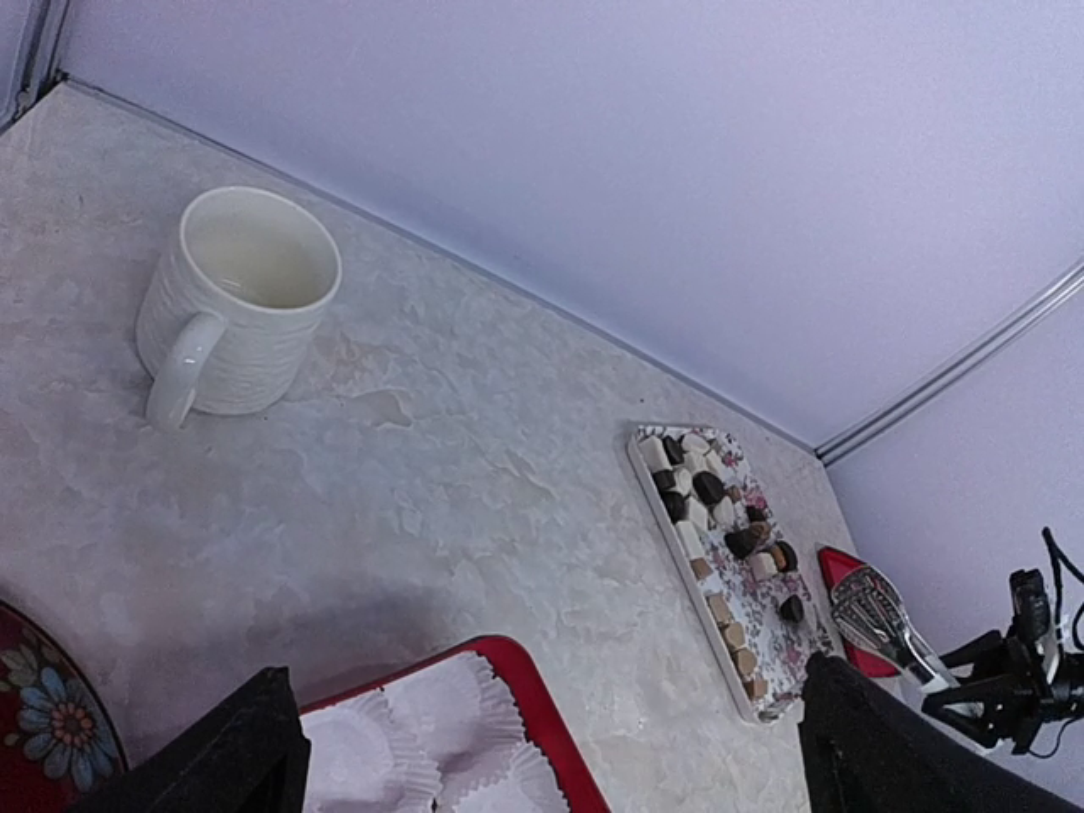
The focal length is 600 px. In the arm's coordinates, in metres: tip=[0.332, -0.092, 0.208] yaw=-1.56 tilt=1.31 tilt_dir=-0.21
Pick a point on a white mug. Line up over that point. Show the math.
White mug: pixel (249, 266)
Spot straight below the gripper: (256, 780)
Offset right in the picture ≈ -0.093 m
Offset up in the picture ≈ 0.250 m
Picture right, in the arm's axes = (cos(yaw), sin(yaw)) = (cos(-1.56), sin(-1.56)) = (0.011, -1.000)
Picture up, in the arm's axes = (-sin(yaw), cos(yaw)) = (1.000, 0.011)
Move = offset right × picture right + offset up × picture up = -0.093 × (0.011, -1.000) + 0.250 × (1.000, 0.011) = (0.249, 0.096) m
Target = tip + move = (0.332, -0.092) + (0.249, 0.096) = (0.581, 0.004) m
Distance to move = √(0.249² + 0.096²) = 0.267 m
Lined up already (within 0.02 m)? 0.267 ≥ 0.02, so no
